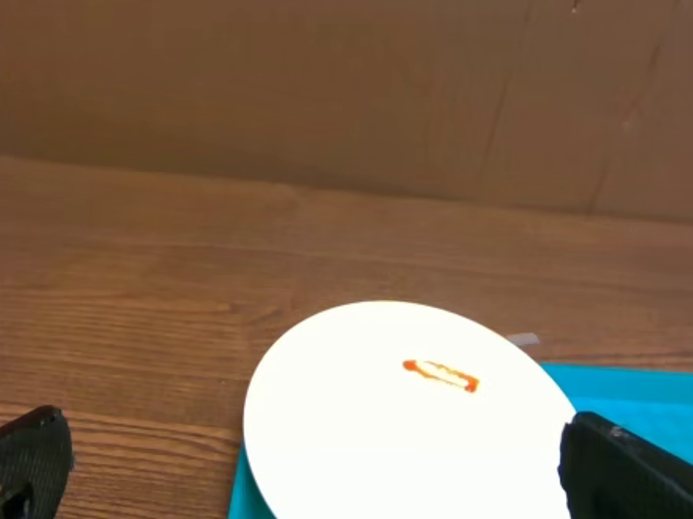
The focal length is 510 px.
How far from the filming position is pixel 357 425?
298 mm

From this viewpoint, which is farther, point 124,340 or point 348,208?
point 348,208

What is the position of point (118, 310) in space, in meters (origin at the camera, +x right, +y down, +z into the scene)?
(-0.176, 0.039, 0.380)

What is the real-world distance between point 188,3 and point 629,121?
19.36 inches

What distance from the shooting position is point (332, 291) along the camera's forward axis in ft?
1.417

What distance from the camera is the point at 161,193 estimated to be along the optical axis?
0.563m

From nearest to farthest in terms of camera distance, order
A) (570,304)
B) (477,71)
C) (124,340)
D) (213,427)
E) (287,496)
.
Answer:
1. (287,496)
2. (213,427)
3. (124,340)
4. (570,304)
5. (477,71)

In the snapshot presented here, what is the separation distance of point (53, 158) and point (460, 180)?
52.3cm

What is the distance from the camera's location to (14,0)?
0.540 metres

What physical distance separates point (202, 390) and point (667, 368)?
0.339 meters

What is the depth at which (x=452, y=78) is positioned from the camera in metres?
0.546

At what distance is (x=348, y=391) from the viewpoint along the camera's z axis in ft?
1.043

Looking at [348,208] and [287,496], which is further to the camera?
[348,208]

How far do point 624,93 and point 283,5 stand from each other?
0.371 m

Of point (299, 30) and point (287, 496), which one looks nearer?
point (287, 496)

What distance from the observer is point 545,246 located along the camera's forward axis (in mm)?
545

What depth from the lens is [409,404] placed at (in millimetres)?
317

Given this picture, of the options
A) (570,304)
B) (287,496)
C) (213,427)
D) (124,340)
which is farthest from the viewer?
(570,304)

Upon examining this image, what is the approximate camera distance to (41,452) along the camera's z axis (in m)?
0.083

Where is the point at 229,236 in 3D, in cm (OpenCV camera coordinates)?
(-11.6, -2.2, 49.2)

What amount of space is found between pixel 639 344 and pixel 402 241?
22.3 centimetres

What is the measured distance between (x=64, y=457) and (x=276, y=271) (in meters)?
0.358

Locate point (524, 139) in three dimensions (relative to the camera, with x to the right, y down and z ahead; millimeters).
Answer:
(200, -135, 582)
